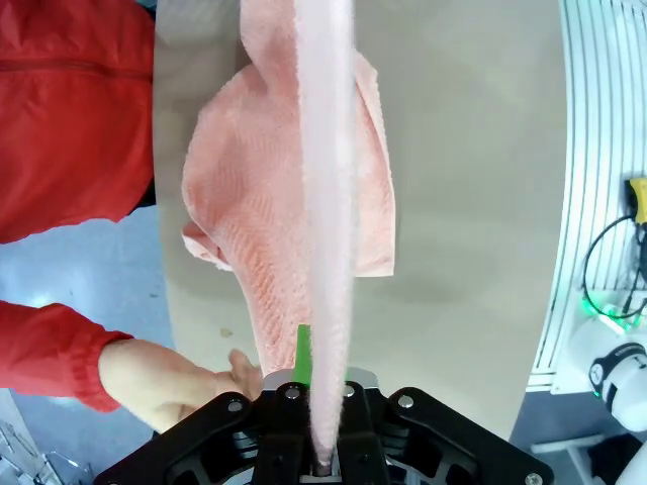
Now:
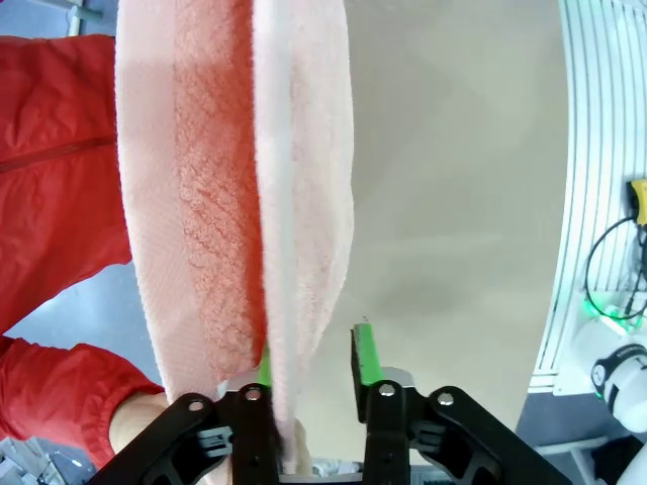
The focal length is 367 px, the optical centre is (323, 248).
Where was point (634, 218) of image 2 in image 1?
[632, 217]
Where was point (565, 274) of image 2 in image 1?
[563, 272]
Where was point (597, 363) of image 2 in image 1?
[595, 362]
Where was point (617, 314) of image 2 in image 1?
[615, 313]
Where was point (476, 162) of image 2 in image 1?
[475, 159]
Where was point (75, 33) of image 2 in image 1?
hidden
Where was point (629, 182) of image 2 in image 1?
[627, 180]
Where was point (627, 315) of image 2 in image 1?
[625, 314]
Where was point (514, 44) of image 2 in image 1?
[513, 41]
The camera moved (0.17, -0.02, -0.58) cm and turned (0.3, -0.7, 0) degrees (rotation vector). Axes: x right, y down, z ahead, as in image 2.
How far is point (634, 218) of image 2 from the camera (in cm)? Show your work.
Same point in image 1: (632, 217)
Lens distortion: too large to triangulate
Depth by eye ≈ 53.2 cm
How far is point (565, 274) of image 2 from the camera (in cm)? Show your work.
Same point in image 1: (563, 272)
Lens distortion: too large to triangulate
Depth by eye ≈ 59.0 cm
